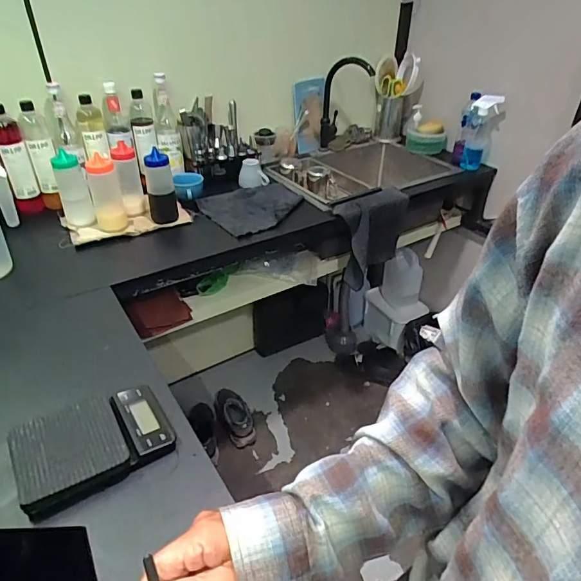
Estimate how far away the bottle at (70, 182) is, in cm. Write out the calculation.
Endpoints: (60, 148), (81, 227)
Real span ≈ 20.4 cm
Span in pixels = √((81 − 60)² + (227 − 148)²) = 82 px
Focal length ≈ 440 px
Distance from the camera = focal length × real span ÷ span in pixels = 440 × 20.4 ÷ 82 = 109.5 cm
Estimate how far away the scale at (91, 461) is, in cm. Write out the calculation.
Endpoints: (15, 485), (163, 410)
Real span ≈ 22.8 cm
Span in pixels = √((163 − 15)² + (485 − 410)²) = 166 px
Distance from the camera = focal length × real span ÷ span in pixels = 440 × 22.8 ÷ 166 = 60.4 cm
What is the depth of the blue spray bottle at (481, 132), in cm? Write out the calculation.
Endpoints: (491, 94), (467, 171)
Real span ≈ 27.6 cm
Span in pixels = √((491 − 467)² + (171 − 94)²) = 81 px
Distance from the camera = focal length × real span ÷ span in pixels = 440 × 27.6 ÷ 81 = 149.9 cm
